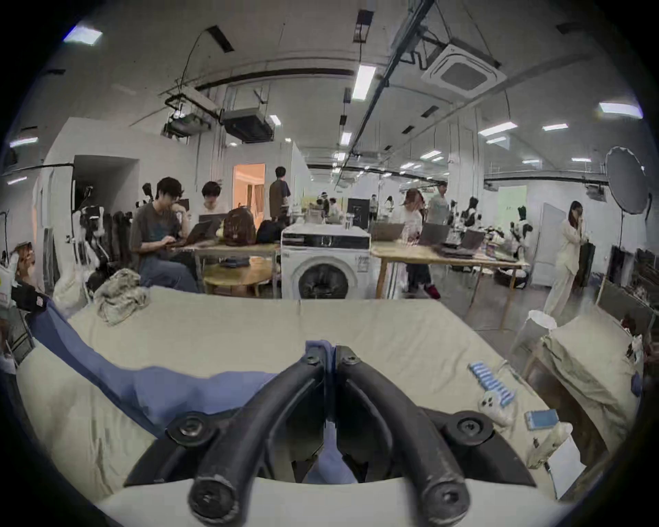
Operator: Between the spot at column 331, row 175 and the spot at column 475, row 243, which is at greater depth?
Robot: The spot at column 331, row 175.
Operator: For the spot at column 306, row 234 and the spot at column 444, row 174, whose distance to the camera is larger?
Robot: The spot at column 444, row 174.
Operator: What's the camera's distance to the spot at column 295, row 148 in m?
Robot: 5.49 m.
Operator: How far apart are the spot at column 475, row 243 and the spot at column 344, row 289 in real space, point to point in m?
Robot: 1.49 m.
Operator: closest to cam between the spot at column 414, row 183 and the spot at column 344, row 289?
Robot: The spot at column 344, row 289.
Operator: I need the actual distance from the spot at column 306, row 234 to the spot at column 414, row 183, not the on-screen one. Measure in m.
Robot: 7.50 m.
